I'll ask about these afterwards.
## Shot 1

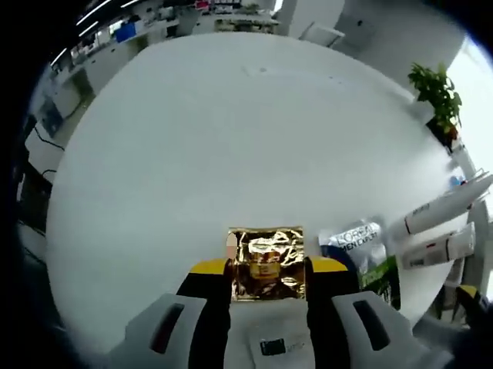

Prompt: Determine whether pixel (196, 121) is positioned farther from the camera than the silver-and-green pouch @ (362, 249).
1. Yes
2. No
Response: 1

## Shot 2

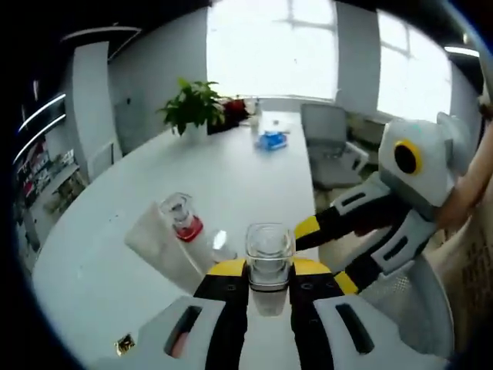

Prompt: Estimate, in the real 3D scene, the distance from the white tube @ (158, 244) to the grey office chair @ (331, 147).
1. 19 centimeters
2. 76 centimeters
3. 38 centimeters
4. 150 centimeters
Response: 4

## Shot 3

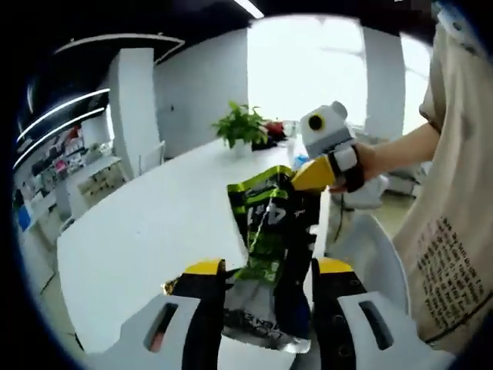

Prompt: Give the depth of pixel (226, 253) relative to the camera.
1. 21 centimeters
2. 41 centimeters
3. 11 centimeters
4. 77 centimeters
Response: 2

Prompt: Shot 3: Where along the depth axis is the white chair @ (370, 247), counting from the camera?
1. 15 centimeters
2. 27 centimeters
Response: 2

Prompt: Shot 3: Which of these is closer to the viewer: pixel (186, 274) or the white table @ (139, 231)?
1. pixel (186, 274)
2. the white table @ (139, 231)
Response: 1

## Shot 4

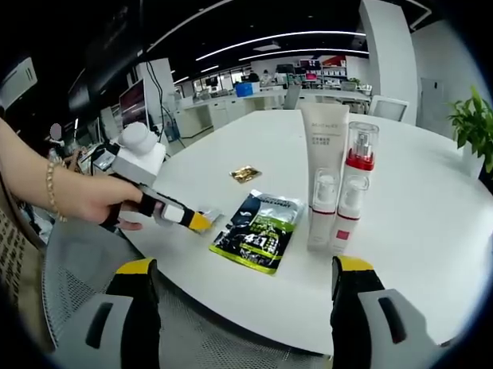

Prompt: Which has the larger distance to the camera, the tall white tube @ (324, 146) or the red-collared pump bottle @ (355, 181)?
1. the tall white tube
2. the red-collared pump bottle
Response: 1

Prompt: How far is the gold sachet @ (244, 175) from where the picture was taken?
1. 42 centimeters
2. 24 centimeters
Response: 1

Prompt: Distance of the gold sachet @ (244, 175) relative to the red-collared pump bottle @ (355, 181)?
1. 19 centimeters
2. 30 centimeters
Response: 2

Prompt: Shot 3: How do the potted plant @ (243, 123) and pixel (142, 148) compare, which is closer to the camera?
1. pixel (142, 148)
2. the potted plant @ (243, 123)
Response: 2

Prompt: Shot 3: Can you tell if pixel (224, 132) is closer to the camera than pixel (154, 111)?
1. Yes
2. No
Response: 1

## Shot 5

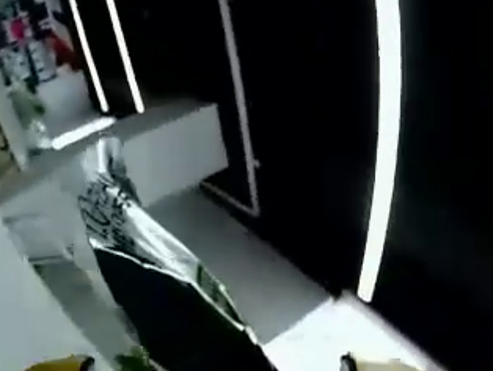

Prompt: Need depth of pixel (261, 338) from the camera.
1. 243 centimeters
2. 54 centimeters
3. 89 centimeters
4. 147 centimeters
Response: 1

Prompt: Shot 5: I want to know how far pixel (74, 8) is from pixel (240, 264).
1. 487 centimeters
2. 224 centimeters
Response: 1

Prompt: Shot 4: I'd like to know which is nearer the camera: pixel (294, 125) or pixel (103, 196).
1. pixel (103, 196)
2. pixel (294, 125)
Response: 1

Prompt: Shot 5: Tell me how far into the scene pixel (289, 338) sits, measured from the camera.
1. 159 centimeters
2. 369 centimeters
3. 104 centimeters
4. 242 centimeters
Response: 4

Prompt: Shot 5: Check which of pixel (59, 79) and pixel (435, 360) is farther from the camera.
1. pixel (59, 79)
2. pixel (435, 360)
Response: 1

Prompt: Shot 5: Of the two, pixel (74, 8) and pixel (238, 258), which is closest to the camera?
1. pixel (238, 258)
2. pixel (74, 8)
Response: 1

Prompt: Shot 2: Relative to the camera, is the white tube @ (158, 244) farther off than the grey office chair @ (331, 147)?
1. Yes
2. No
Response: 2

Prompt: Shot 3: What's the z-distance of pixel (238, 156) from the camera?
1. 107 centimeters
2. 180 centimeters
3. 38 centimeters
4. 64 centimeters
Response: 1

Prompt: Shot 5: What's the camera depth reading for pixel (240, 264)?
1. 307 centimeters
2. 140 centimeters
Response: 1

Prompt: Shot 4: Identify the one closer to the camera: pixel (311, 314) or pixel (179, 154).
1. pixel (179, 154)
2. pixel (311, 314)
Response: 2

